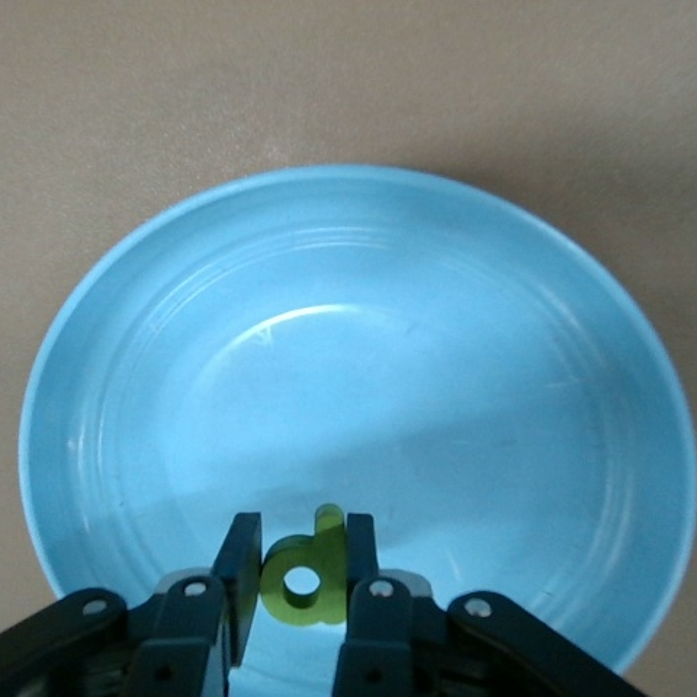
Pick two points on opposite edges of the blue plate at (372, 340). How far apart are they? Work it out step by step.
Physical size ≈ 18.3 cm
Edge pixels: (37, 356), (695, 445)
Size in the image = √((695 - 37)² + (445 - 356)²) = 664 px
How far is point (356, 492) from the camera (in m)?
0.189
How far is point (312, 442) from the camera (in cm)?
18.6
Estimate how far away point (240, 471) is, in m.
0.191
